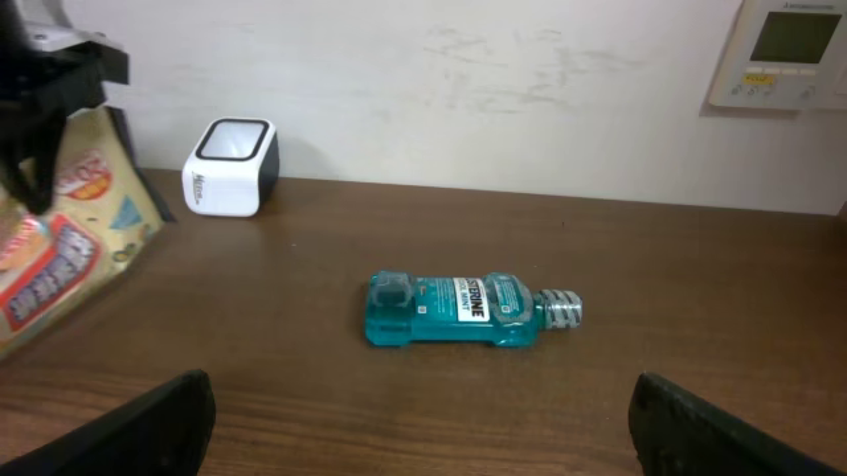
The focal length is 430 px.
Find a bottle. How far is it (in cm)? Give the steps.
Pixel: (428, 308)
Edges: (367, 308), (581, 308)
Size in pixels = 581 - 367 = 214 px
True size ≈ 17.4 cm
Depth = focal length · true size / size in pixels = 430 · 17.4 / 214 = 35.0 cm
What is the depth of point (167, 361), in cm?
31.8
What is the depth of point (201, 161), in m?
0.50
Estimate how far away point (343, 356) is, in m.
0.33
